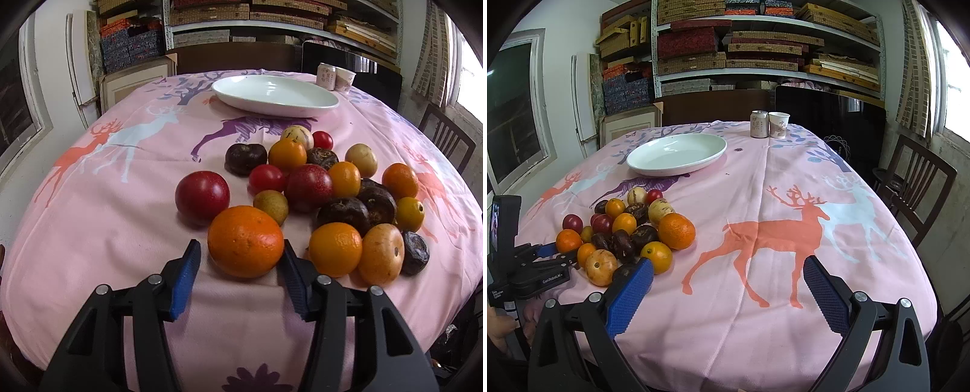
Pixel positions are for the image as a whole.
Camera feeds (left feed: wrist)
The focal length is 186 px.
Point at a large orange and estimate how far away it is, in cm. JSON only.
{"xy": [245, 241], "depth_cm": 9.3}
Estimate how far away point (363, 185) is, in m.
0.141
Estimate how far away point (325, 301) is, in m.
0.060
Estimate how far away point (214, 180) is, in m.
0.130
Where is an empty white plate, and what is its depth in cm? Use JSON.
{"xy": [273, 95], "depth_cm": 35.8}
